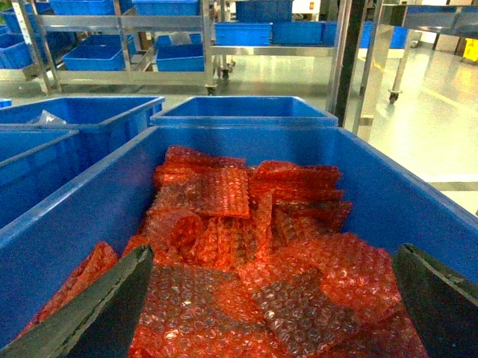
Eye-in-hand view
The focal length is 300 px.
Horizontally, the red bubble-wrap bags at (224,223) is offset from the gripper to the left.
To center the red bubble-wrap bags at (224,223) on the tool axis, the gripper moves 3.7 cm to the left and 16.0 cm down.
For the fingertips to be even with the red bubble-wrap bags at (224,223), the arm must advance 22.5 cm.
